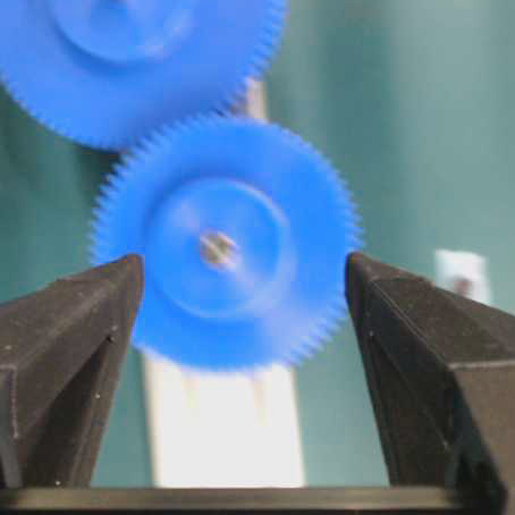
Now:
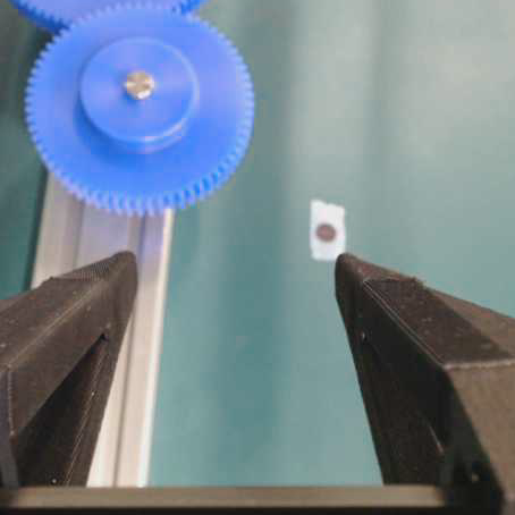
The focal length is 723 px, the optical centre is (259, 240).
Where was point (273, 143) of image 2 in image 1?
[385, 188]
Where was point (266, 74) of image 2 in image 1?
[358, 93]
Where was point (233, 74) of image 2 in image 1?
[326, 192]
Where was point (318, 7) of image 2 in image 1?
out of view
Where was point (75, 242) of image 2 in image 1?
hidden
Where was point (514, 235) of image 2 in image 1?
out of view
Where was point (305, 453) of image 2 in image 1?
out of view
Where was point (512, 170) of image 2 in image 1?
out of view
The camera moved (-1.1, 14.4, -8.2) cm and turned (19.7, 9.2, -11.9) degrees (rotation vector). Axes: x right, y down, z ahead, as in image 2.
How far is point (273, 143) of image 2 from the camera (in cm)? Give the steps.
Same point in image 1: (385, 188)
Lens distortion: small
With the camera's turn undone = (385, 188) rotated by (-19.7, -9.2, 11.9) degrees = (252, 455)
Parallax in y = 455 − 143 = 312 px
Pixels from centre = 455 − 240 = 215 px
Depth = (focal length × move down − pixels from centre × move ahead) ÷ parallax = (723 × 14.4 − 215 × (-8.2)) ÷ 312 = (10411.2 − (-1763)) ÷ 312 = 12174.2 ÷ 312 = 39.0 cm
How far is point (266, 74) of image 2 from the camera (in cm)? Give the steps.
Same point in image 1: (358, 93)
Lens distortion: small
With the camera's turn undone = (358, 93) rotated by (-19.7, -9.2, 11.9) degrees = (243, 354)
Parallax in y = 354 − 74 = 280 px
Pixels from centre = 354 − 240 = 114 px
Depth = (focal length × move down − pixels from centre × move ahead) ÷ parallax = (723 × 14.4 − 114 × (-8.2)) ÷ 280 = (10411.2 − (-934.8)) ÷ 280 = 11346 ÷ 280 = 40.5 cm
